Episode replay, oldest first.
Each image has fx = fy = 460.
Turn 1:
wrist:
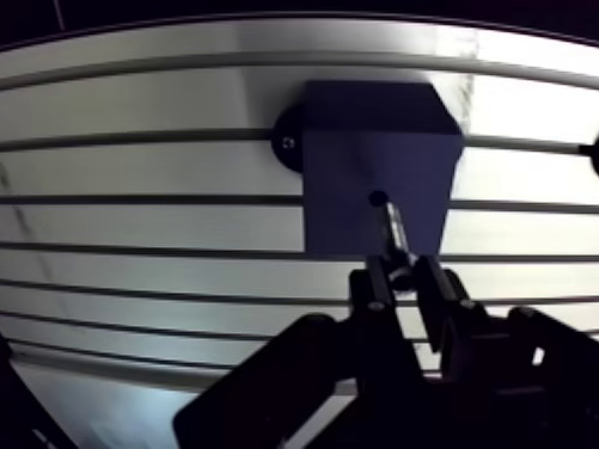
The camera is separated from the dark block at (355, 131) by 20.5 cm.
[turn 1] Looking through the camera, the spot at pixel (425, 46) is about 24.2 cm away.
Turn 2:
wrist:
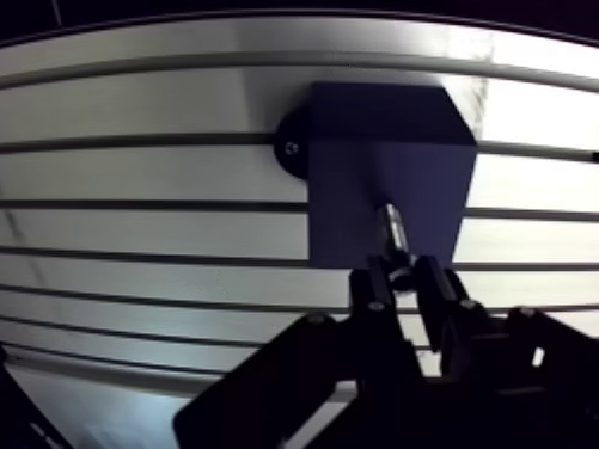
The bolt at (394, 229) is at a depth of 19.1 cm.
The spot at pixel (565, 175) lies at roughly 26.8 cm from the camera.
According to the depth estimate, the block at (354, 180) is 20.2 cm from the camera.
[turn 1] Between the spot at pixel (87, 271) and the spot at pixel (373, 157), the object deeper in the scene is the spot at pixel (87, 271).
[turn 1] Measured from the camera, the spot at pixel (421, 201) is 22.4 cm away.
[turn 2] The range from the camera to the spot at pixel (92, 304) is 38.1 cm.
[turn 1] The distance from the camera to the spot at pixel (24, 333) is 44.5 cm.
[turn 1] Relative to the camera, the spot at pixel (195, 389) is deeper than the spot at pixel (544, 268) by 11.3 cm.
